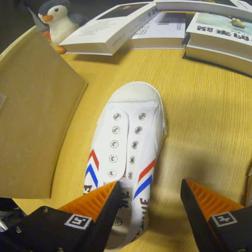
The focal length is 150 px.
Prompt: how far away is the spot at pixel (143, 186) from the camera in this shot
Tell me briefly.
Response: Roughly 12.4 cm.

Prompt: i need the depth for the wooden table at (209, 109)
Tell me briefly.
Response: Roughly 18.1 cm.

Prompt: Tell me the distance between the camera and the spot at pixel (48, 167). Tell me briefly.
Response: Looks like 22.5 cm.

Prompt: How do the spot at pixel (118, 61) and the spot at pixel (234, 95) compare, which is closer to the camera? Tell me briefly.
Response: That's the spot at pixel (234, 95).

